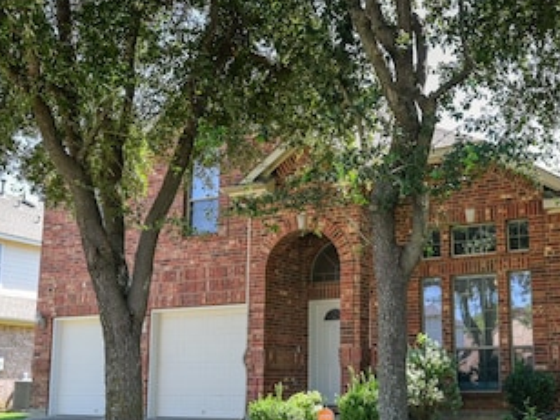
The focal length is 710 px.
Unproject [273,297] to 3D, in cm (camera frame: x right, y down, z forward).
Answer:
(-11, 170, 1390)

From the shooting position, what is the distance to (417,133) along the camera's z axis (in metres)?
6.88

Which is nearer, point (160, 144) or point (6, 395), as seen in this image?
point (160, 144)

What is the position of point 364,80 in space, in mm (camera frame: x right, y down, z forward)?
(1051, -1576, 8845)

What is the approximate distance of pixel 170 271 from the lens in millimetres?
15467

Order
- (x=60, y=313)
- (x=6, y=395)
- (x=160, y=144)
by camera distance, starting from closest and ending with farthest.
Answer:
(x=160, y=144)
(x=60, y=313)
(x=6, y=395)

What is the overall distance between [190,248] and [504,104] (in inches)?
320

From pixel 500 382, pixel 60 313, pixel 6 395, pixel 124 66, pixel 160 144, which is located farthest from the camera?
pixel 6 395

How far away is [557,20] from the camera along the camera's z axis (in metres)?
8.31

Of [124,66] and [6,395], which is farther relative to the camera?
[6,395]

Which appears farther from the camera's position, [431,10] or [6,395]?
[6,395]

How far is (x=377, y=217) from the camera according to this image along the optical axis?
6.70 metres

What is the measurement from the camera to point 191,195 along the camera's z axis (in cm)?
1596

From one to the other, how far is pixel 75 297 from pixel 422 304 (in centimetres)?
815

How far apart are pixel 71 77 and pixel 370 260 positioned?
22.7 ft

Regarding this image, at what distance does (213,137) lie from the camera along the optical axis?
25.9 ft

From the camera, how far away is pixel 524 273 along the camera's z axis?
12.0 m

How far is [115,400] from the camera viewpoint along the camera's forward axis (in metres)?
7.94

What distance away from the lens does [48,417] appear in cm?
1610

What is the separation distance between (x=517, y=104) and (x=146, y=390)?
393 inches

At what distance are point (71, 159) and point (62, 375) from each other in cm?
985

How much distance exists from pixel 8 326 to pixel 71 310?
8.11m

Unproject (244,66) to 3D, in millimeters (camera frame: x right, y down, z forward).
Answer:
(-417, -1807, 9414)
